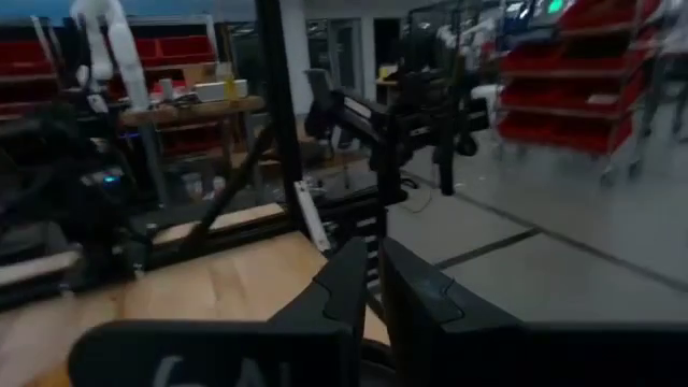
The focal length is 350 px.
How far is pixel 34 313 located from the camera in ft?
1.769

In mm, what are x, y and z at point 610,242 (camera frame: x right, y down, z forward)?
(1680, 289, 2197)

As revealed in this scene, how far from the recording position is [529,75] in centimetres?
334.0

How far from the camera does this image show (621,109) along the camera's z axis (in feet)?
9.543

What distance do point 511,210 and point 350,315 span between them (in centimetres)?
298.3

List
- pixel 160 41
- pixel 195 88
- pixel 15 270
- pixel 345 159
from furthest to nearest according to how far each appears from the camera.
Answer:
pixel 160 41
pixel 345 159
pixel 195 88
pixel 15 270

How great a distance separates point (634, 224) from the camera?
2401 millimetres

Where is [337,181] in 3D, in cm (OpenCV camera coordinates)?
(-8.4, -13.6, 299.5)

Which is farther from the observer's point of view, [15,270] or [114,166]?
[15,270]

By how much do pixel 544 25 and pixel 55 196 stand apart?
3.918m

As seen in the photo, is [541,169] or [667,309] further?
[541,169]

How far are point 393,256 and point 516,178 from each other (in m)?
3.697

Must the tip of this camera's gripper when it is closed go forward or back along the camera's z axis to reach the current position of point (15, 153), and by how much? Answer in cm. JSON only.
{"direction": "forward", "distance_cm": 29.7}

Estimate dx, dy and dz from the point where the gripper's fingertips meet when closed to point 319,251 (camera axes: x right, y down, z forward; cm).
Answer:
(-6.1, 8.3, 55.0)

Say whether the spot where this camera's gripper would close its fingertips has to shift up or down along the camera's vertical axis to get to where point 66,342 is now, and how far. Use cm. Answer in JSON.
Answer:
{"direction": "down", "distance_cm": 18.2}

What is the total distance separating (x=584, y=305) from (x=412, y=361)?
2017mm

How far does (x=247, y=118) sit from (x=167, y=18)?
2448 mm

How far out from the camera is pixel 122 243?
0.623 metres

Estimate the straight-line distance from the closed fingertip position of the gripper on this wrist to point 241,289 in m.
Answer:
0.503

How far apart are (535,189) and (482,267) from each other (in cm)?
145.9

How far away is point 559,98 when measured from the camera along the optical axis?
324.3 centimetres

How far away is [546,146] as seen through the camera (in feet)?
11.437

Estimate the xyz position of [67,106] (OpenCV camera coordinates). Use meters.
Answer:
(-0.381, -0.123, 0.468)

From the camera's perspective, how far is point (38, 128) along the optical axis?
0.413 metres

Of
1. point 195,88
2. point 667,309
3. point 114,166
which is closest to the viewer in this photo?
point 114,166

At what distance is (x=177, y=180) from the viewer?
2412mm

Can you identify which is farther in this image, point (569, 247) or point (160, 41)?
point (160, 41)
